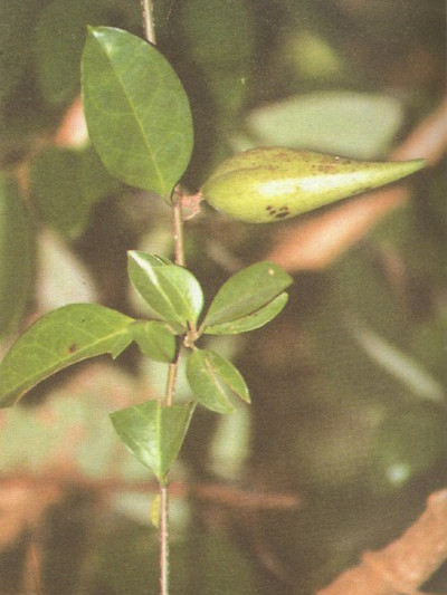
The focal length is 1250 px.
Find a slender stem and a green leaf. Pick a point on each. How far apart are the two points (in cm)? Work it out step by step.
Slender stem: at (167, 402), depth ≈ 34.4 cm
Green leaf: at (135, 109), depth ≈ 32.7 cm
Offset across the image ≈ 7.8 cm
Depth offset = 34.4 − 32.7 = 1.7 cm
Distance = √(offset across the image² + depth offset²) = √(7.8² + 1.7²) = 8.0 cm
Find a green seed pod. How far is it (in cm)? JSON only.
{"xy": [293, 181], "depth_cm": 33.7}
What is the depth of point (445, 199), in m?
0.363
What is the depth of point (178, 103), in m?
0.332
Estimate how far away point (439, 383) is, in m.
0.368
